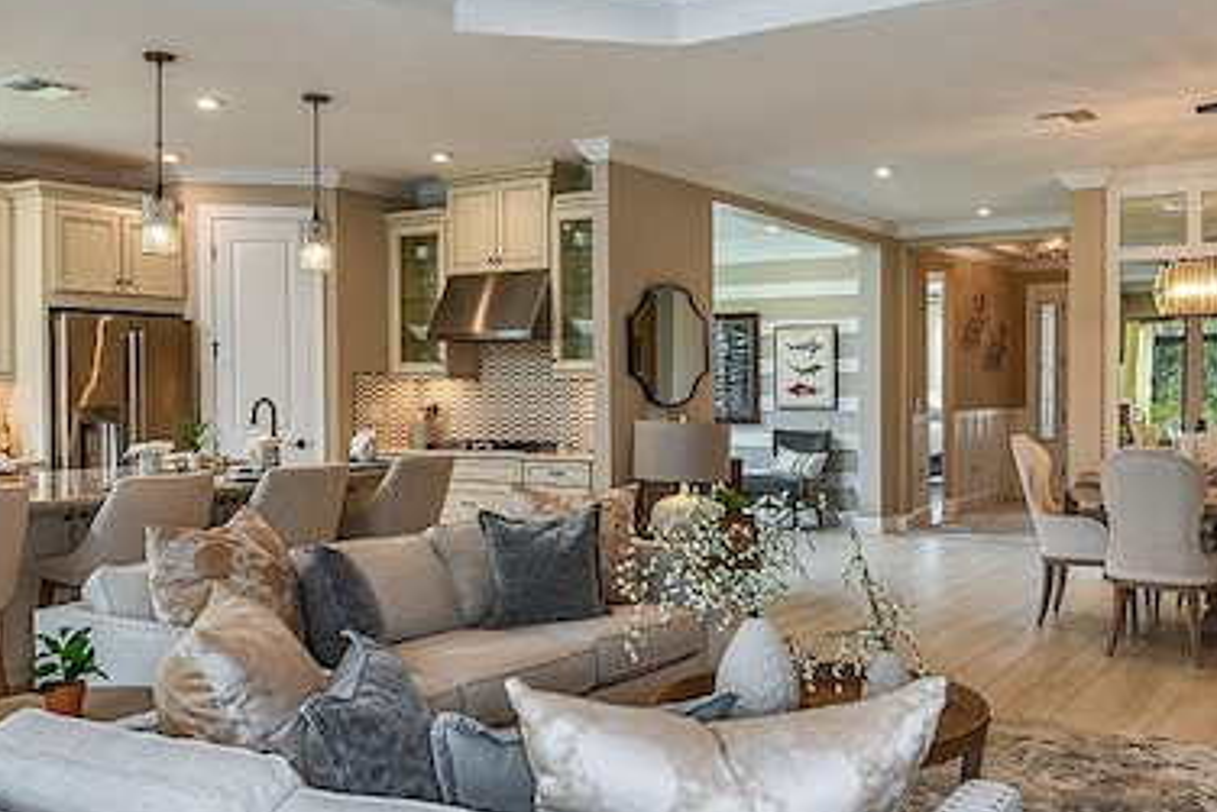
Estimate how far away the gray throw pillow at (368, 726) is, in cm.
179.8
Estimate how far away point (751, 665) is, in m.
2.81
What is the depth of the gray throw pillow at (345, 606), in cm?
368.0
